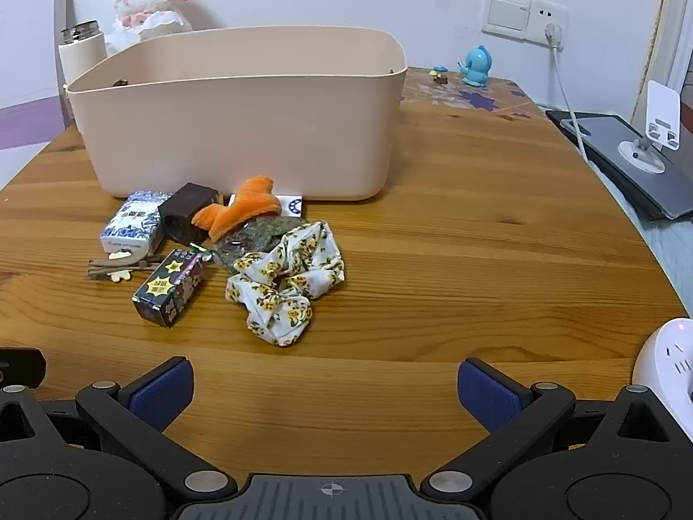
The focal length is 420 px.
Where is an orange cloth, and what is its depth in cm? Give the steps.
Pixel: (255, 199)
Edge pixels: (196, 225), (271, 193)
Apparent size = √((271 - 196)² + (225 - 193)²) = 82 px
Actual size ≈ 6.0 cm
Depth = focal length × actual size / apparent size = 420 × 6.0 / 82 = 30.7 cm
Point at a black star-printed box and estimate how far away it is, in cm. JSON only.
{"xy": [166, 292], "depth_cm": 24.6}
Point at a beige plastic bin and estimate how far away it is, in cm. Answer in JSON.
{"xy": [295, 105], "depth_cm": 28.6}
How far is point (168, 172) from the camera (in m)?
0.33
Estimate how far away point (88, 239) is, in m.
0.32
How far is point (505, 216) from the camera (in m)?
0.35
